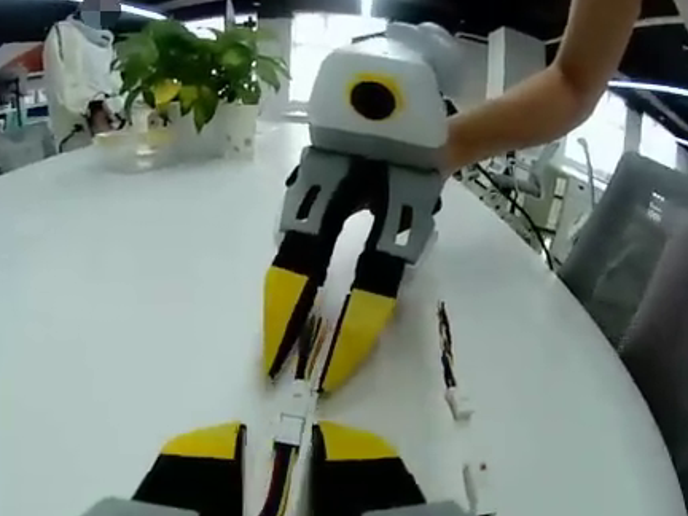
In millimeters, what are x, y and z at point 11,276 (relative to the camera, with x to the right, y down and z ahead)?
(-286, 14, 185)

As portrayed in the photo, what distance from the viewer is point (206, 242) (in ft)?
0.936

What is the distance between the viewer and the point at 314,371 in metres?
0.162

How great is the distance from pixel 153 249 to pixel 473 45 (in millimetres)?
5847

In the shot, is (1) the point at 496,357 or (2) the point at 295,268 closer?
(2) the point at 295,268

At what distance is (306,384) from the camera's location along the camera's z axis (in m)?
0.144

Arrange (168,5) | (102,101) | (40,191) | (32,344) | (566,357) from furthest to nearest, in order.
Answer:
(168,5)
(102,101)
(40,191)
(566,357)
(32,344)

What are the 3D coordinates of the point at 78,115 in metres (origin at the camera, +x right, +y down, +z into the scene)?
(-0.950, -0.550, 0.870)

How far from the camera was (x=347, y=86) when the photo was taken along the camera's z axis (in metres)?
0.150

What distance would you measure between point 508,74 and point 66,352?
548.2 centimetres

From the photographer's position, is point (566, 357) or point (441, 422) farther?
point (566, 357)

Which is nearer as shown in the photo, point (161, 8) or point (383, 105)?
point (383, 105)

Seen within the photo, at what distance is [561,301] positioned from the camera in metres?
0.266

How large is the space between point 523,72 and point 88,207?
5535mm

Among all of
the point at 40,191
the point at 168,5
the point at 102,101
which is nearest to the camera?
the point at 40,191

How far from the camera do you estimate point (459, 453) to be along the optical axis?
128 mm

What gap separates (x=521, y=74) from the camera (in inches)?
157.84

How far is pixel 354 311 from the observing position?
15.1 centimetres

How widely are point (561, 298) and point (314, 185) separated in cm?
25.5

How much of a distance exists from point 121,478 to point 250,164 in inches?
23.27

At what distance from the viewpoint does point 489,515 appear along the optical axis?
0.098 meters

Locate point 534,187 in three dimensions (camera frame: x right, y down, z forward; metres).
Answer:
(1.902, -0.688, 2.878)

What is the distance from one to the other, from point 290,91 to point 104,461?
5217 millimetres
